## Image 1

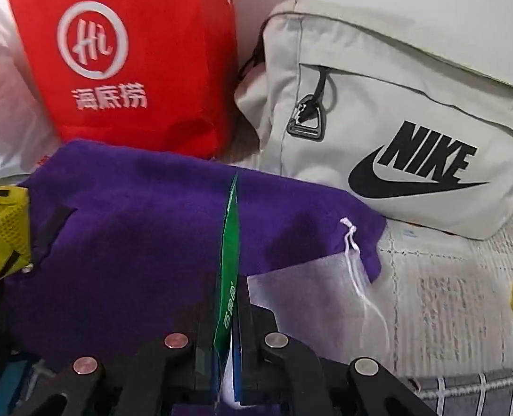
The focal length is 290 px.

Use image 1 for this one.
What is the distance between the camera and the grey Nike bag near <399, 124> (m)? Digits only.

0.211

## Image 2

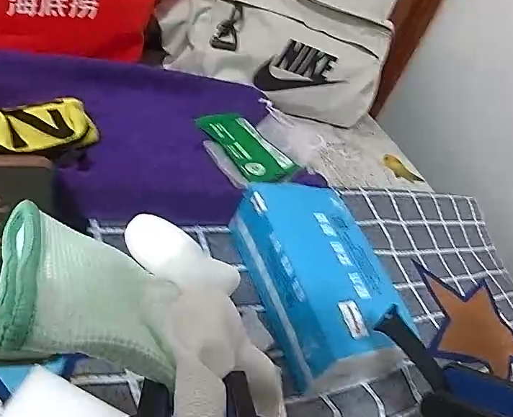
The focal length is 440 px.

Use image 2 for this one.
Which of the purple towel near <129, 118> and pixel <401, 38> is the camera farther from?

pixel <401, 38>

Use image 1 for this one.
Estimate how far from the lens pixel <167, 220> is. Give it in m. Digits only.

0.256

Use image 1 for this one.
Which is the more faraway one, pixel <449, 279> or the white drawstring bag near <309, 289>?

pixel <449, 279>

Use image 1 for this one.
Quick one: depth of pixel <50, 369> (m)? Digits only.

0.154

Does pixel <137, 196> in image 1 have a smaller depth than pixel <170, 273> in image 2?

No.

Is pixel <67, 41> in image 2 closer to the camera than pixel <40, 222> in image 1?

No.

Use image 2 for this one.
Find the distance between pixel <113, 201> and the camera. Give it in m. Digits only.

0.317

